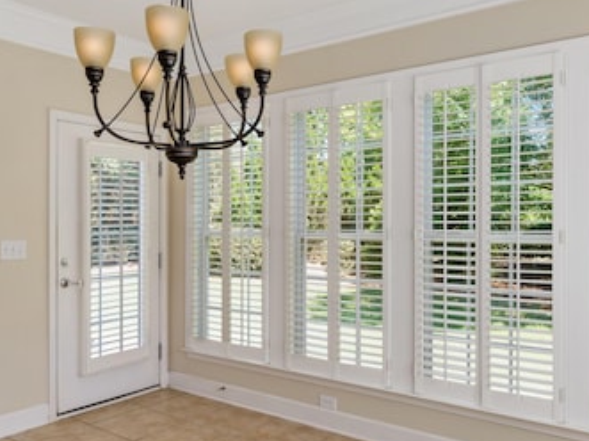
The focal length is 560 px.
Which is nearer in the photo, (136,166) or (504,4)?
(504,4)

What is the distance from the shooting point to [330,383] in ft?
12.2

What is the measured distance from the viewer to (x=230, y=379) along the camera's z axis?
14.0 feet

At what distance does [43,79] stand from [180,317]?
2050mm

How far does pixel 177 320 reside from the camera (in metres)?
4.60

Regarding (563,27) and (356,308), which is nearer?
(563,27)

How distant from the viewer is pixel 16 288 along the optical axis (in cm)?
363

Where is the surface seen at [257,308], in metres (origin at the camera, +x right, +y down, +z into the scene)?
(-0.28, 0.65, 4.09)

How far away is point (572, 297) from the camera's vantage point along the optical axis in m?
2.89

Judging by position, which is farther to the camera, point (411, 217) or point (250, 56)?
point (411, 217)

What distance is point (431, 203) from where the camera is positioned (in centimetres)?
333

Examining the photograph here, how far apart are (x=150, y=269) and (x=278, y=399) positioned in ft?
4.84

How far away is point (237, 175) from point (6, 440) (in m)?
2.38

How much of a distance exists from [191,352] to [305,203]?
5.30ft

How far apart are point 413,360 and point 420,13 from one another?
2054 mm

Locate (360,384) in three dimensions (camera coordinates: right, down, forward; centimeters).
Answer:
(42, 106, 357)

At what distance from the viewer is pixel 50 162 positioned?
3.84 m

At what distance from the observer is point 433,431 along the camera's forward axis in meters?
3.31

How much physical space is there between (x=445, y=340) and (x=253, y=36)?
80.7 inches

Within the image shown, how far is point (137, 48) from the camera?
173 inches

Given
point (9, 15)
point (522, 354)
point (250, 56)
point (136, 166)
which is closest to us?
point (250, 56)

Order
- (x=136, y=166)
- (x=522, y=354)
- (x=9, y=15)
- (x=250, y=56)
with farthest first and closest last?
(x=136, y=166), (x=9, y=15), (x=522, y=354), (x=250, y=56)

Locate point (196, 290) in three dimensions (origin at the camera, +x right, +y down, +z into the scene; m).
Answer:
(-0.79, 0.57, 4.45)
